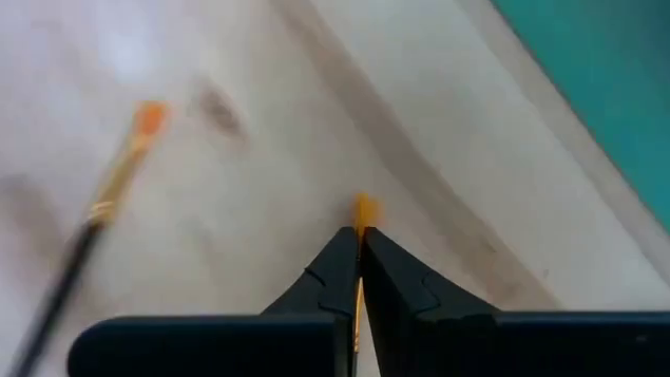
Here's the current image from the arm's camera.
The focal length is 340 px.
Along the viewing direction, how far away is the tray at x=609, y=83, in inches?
about 4.8in
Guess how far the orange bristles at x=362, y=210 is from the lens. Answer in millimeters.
about 116mm
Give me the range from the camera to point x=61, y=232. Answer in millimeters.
about 108mm
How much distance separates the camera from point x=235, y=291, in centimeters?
about 11.1cm
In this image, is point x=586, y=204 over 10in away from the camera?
no
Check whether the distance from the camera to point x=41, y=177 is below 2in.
no
